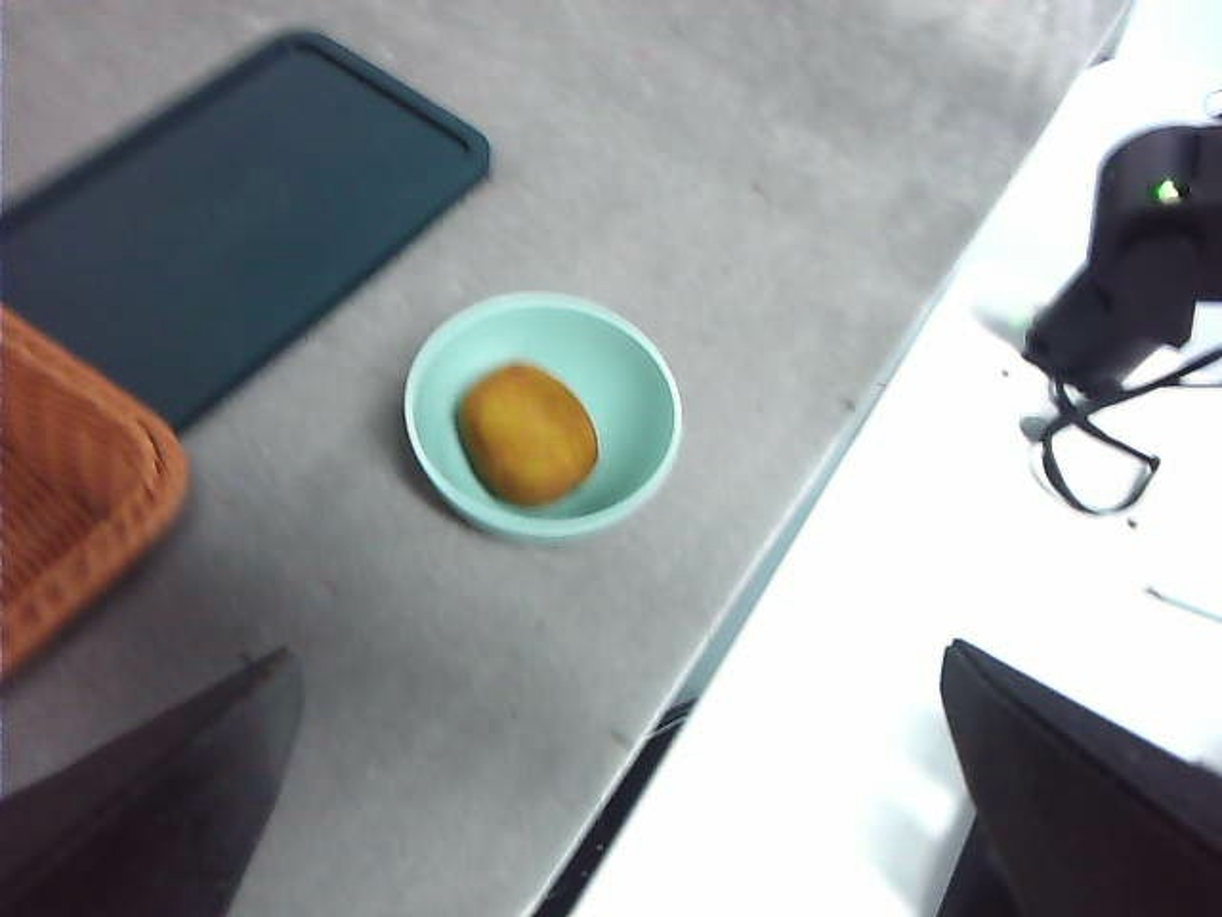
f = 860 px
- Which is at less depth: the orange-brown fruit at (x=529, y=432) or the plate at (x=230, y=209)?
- The orange-brown fruit, I think.
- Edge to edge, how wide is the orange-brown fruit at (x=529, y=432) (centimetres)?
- It measures about 6 cm.
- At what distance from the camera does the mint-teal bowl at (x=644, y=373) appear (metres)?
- It's roughly 0.42 m from the lens.
